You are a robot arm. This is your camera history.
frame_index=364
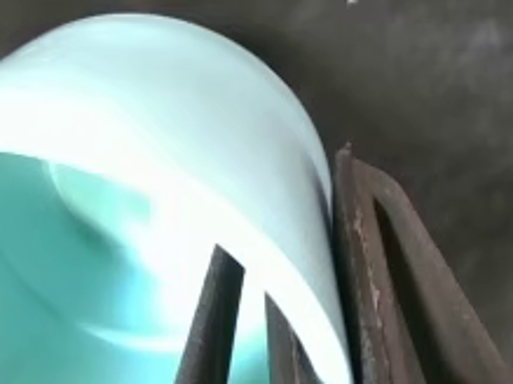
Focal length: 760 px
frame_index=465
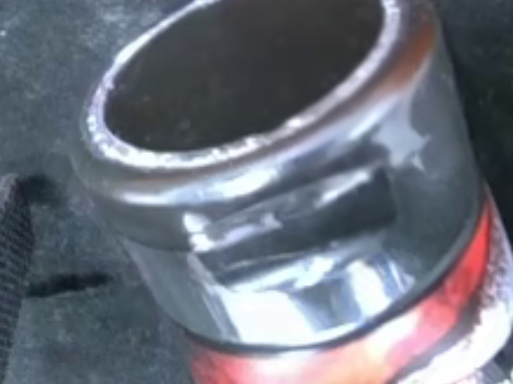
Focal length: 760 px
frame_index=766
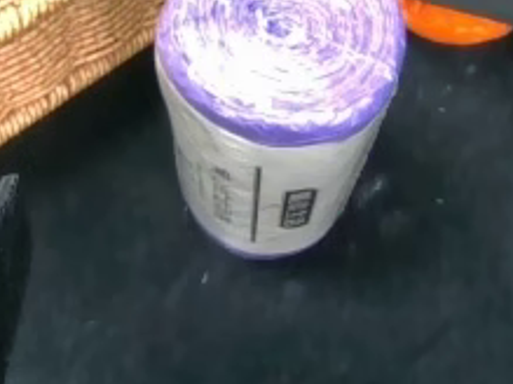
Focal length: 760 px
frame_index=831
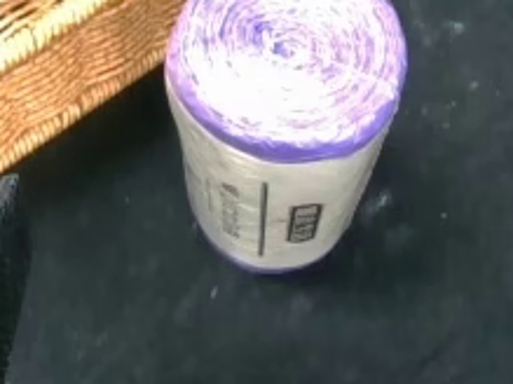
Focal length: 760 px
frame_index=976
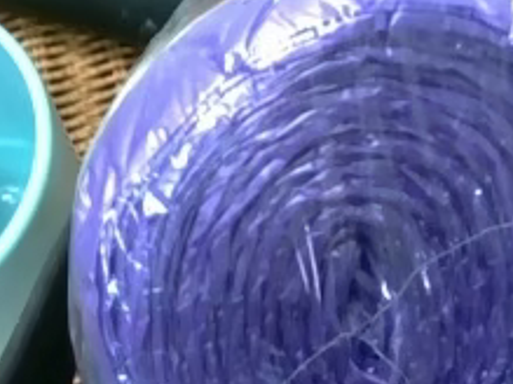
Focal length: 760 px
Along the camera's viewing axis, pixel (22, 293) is 17.0 cm out.
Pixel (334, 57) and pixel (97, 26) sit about 20.7 cm from each other.
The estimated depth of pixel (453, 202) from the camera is 7.4 cm.
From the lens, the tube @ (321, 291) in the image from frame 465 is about 8.7 cm away.
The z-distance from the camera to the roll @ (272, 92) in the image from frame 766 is 18.3 cm.
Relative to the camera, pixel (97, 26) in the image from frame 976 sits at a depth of 26.4 cm.
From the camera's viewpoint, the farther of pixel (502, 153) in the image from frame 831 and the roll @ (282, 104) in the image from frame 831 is pixel (502, 153) in the image from frame 831.
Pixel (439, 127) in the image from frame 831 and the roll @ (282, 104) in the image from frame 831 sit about 14.7 cm from each other.
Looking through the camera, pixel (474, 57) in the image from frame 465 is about 12.5 cm away.
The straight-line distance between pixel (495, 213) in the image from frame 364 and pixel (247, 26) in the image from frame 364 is 8.0 cm.
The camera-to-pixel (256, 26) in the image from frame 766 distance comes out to 19.0 cm.
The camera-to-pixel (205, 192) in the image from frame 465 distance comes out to 7.9 cm.
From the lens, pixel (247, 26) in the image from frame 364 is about 18.1 cm away.
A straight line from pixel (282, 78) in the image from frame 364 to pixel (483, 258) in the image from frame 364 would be 7.2 cm long.
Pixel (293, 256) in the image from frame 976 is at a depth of 7.4 cm.
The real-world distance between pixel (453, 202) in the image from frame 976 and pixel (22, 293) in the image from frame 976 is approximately 12.2 cm.
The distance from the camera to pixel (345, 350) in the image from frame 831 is 28.5 cm.
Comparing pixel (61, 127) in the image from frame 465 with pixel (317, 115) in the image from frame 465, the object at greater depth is pixel (61, 127) in the image from frame 465.
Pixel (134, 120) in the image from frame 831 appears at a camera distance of 31.6 cm.
